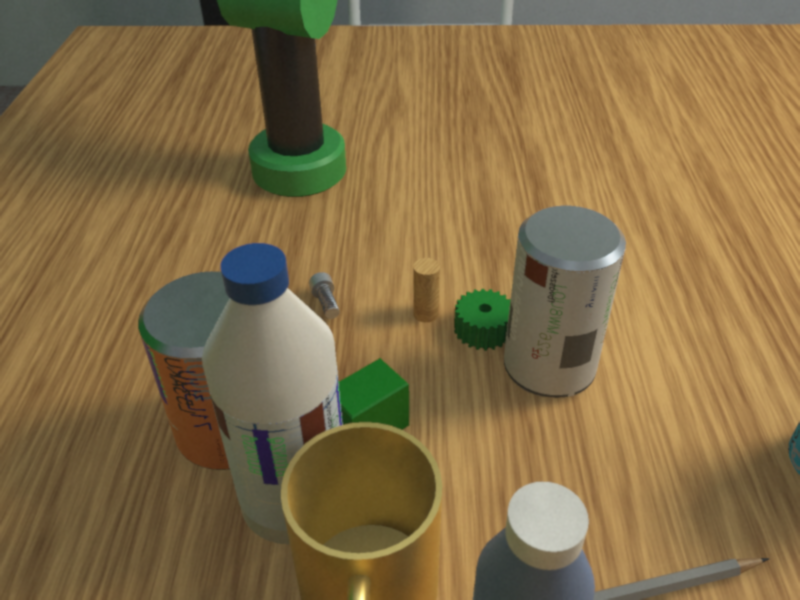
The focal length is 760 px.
**The bottle at (x=268, y=380) or the spot at (x=282, y=134), which one's closer?**
bottle at (x=268, y=380)

**Camera distance of the gear at (x=482, y=319) in centimetres? Number only.**
55.7

**Is the bolt at (x=324, y=293) nearer the camera than the spot at (x=192, y=361) is? (yes/no)**
No

**How far away does the cylinder at (x=426, y=290) sit from the point where this was shot in centimetres? Number only.**
56.6

**how far away is the spot at (x=584, y=315) from the camera in this shot
(in centimetres) Number only.**
47.3

**So how far away from us is the spot at (x=387, y=570) in this picture in centimetres? Number only.**
34.6

**Need depth of the spot at (x=41, y=284) from the camera. (in centimetres) Number only.**
62.8

**what depth is the spot at (x=353, y=409) at
(in centimetres) Number only.**
46.7

